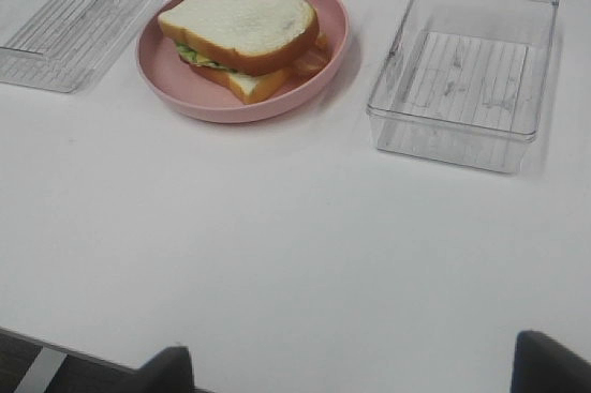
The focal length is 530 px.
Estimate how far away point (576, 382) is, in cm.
9.3
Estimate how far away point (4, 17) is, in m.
0.59
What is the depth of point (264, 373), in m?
0.35
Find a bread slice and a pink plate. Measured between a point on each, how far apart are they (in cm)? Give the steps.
Bread slice: at (251, 36), depth ≈ 47.4 cm
Pink plate: at (191, 95), depth ≈ 50.1 cm
Gap in the image plane ≈ 7.5 cm
Depth gap = 50.1 − 47.4 = 2.7 cm
Total distance = √(gap in the image plane² + depth gap²) = √(7.5² + 2.7²) = 8.0 cm
